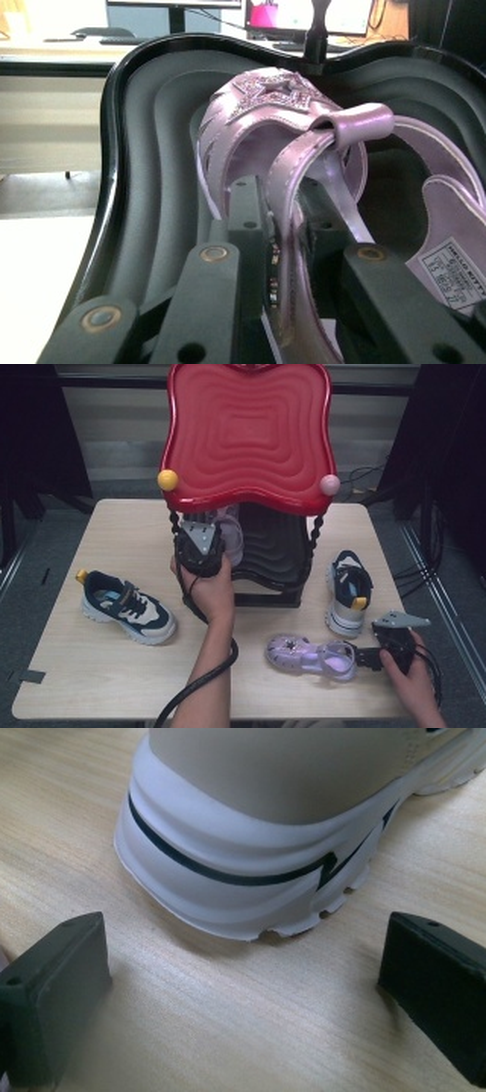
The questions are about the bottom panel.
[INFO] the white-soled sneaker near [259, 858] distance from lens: 8.0 cm
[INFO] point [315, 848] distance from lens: 8.3 cm
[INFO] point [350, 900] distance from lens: 11.7 cm
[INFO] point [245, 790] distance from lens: 7.1 cm
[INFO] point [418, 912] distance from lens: 11.6 cm
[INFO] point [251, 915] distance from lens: 9.2 cm
